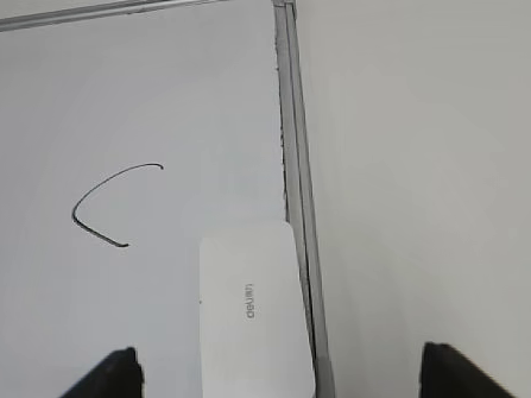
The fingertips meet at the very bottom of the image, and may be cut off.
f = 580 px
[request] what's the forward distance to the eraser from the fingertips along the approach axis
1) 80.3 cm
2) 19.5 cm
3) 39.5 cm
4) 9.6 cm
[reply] 2
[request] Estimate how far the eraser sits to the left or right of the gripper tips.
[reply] left by 1.1 cm
